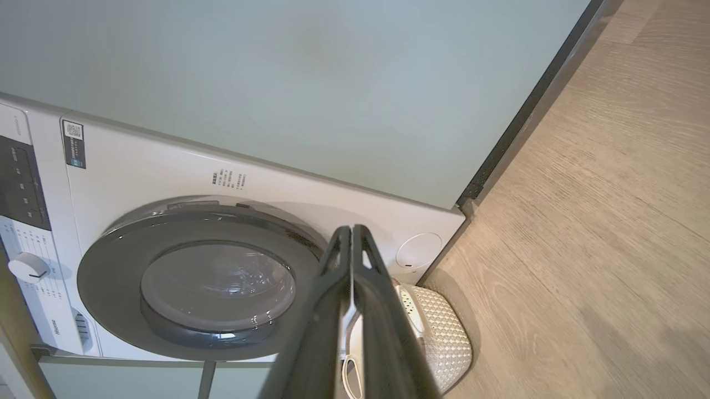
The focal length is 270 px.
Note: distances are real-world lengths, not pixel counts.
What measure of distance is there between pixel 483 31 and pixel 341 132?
24.9 centimetres

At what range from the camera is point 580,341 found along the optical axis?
372 millimetres

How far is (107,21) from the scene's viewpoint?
278mm

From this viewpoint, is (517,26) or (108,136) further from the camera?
(517,26)

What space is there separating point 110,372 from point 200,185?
62.4cm

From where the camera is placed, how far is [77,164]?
0.351m

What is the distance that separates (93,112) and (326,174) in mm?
312

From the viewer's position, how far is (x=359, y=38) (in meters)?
0.348

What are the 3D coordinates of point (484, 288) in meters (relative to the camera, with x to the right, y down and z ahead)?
(0.263, 0.178, 0.538)

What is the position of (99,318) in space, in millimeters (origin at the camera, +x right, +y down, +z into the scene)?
(-465, 217, 475)

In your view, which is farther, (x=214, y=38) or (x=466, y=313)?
(x=466, y=313)

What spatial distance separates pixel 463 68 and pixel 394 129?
0.135 metres

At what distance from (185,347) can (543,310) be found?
0.721 metres

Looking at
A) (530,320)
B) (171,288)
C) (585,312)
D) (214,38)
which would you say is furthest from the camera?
(171,288)

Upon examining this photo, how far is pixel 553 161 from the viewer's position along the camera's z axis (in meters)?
0.473

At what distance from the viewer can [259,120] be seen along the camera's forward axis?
376 mm

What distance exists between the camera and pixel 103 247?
1.311ft

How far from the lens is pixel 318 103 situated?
0.381 metres

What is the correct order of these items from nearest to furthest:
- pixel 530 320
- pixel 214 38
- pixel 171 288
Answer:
pixel 214 38 < pixel 530 320 < pixel 171 288

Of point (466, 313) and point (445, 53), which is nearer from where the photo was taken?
point (445, 53)

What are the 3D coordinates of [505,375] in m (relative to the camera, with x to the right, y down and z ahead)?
(0.264, 0.304, 0.456)

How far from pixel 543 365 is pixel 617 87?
1.485 ft

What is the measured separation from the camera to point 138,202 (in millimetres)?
403
